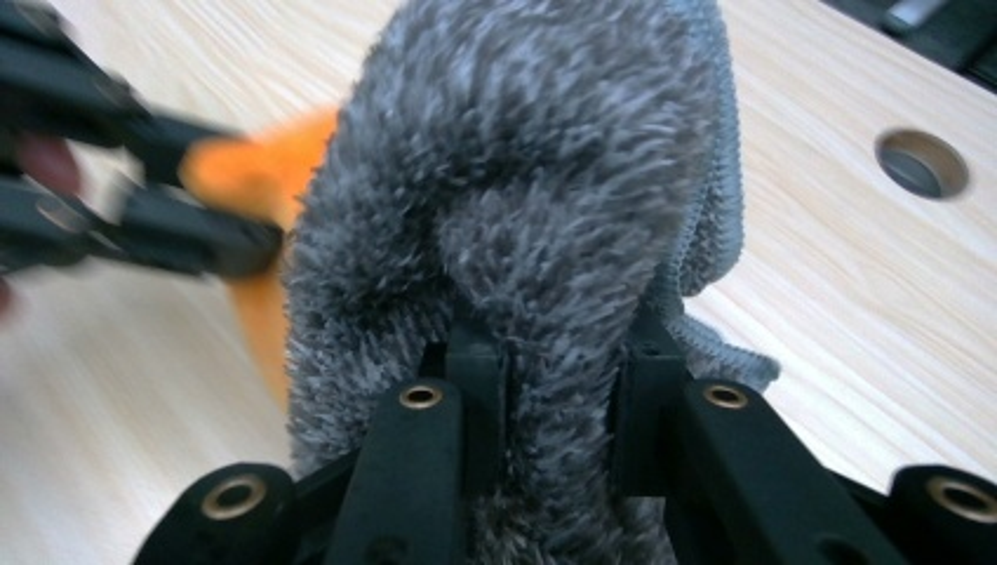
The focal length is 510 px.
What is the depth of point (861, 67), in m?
0.309
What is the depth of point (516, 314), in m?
0.075
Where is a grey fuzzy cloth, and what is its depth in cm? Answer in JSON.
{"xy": [527, 182], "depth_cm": 7.2}
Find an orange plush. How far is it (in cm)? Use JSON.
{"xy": [248, 175], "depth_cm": 12.5}
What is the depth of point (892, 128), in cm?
28.8
